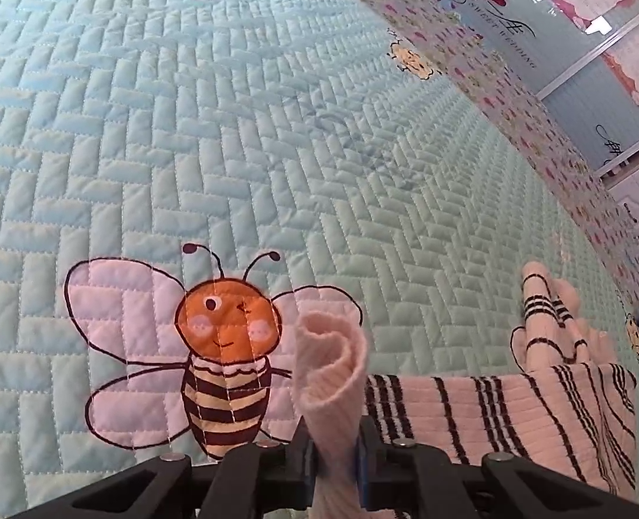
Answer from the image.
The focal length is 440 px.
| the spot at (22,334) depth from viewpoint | 0.135m |
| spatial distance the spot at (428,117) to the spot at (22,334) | 0.441m |
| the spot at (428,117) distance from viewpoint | 0.462m |
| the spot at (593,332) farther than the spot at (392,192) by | 0.089m |
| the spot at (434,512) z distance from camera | 0.064m |
